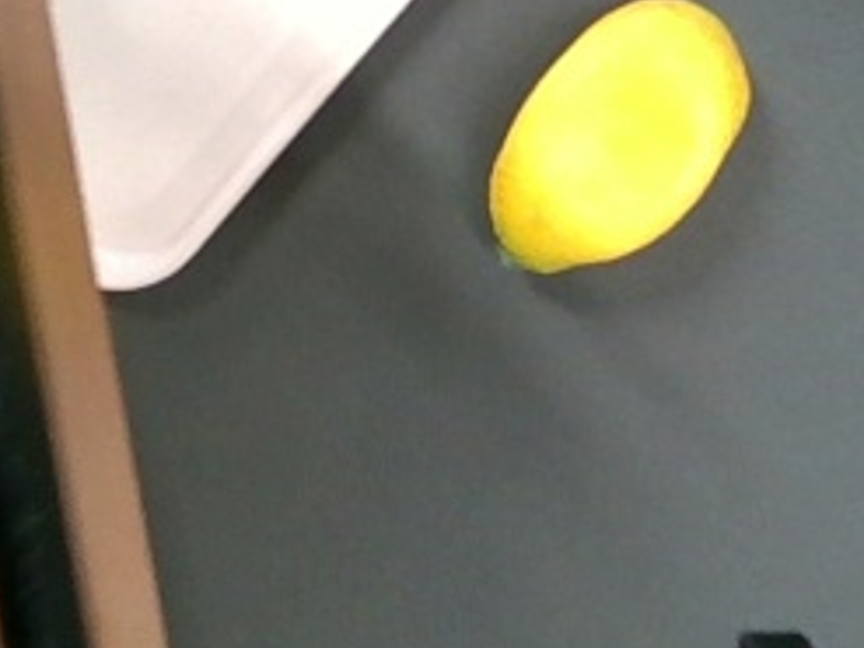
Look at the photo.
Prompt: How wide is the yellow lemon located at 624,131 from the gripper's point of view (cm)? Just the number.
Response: 5.2

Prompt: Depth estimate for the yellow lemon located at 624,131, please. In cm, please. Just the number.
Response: 35.6

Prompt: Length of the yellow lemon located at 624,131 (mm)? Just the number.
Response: 83

